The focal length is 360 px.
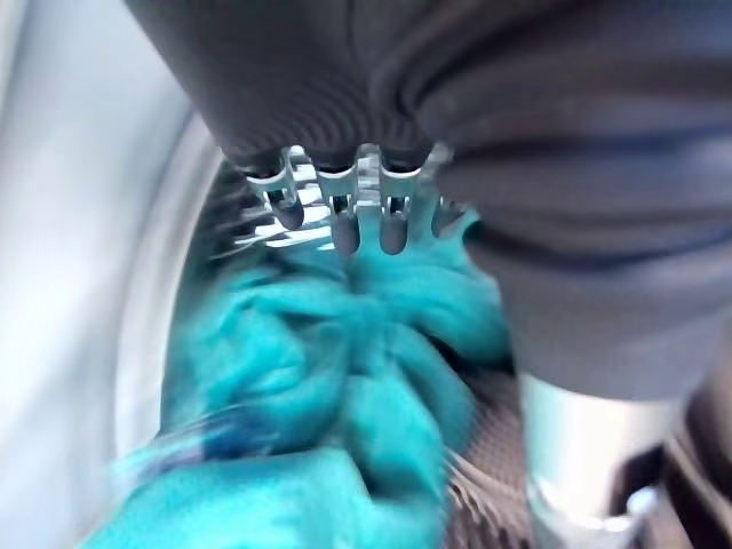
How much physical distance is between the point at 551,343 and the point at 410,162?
0.065 metres

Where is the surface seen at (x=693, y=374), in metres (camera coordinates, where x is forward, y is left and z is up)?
(0.063, -0.057, -0.014)

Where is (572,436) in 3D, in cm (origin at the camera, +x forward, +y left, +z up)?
(7.9, -4.4, -3.1)

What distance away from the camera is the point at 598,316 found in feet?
0.207

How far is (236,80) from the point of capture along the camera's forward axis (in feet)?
0.201

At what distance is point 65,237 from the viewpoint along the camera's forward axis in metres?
0.129

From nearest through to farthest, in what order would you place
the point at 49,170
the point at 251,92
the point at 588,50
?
the point at 588,50 → the point at 251,92 → the point at 49,170

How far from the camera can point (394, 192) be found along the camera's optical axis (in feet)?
0.395

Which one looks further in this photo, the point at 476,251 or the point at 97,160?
the point at 97,160

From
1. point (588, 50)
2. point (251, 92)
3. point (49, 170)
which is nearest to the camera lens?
point (588, 50)

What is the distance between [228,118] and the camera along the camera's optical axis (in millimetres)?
73

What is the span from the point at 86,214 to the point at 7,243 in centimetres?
2.5

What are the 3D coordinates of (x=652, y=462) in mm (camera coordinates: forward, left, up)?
(78, -61, -36)

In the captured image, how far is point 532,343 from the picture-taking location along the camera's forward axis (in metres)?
0.075

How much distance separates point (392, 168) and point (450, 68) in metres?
0.061

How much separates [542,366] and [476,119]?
0.051m

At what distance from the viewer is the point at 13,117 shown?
107 millimetres

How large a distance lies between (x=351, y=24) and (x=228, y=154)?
56 mm

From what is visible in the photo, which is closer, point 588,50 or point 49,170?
point 588,50

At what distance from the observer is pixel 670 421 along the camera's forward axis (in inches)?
2.83

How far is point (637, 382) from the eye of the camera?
67 mm

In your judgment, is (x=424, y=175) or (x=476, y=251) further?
(x=424, y=175)

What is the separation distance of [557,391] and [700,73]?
0.058 m
